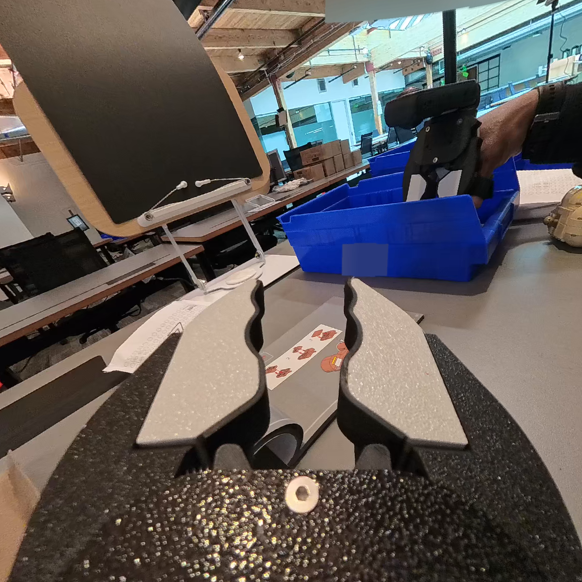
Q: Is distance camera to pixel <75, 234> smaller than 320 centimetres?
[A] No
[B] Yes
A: B
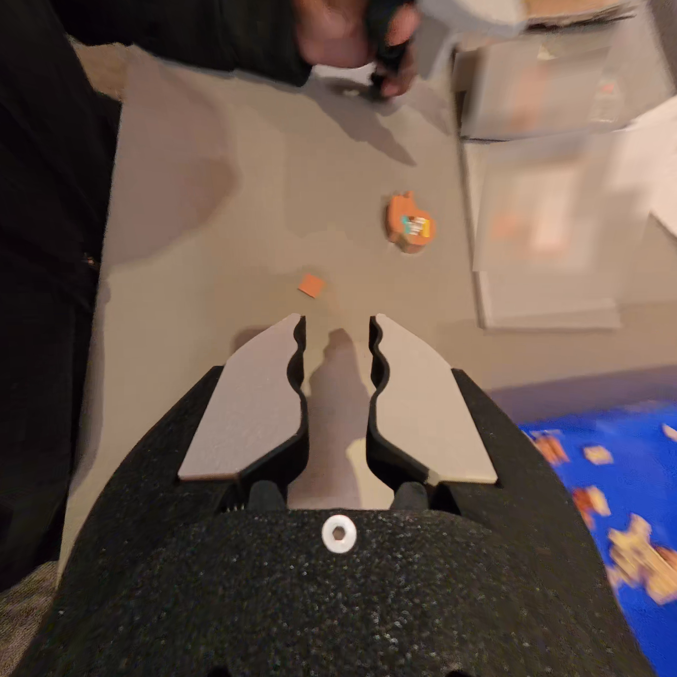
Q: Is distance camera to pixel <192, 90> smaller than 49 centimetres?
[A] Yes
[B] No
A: A
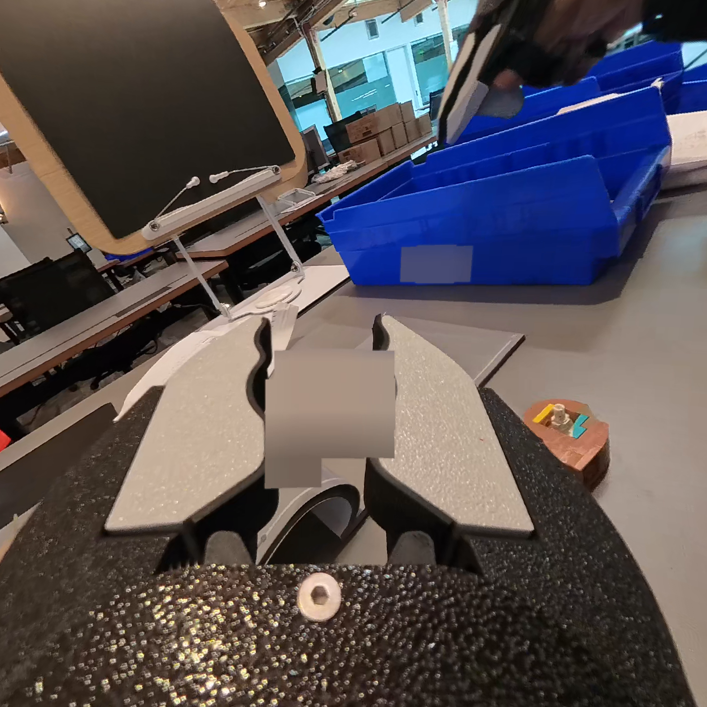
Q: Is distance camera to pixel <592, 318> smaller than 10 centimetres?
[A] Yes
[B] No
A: B
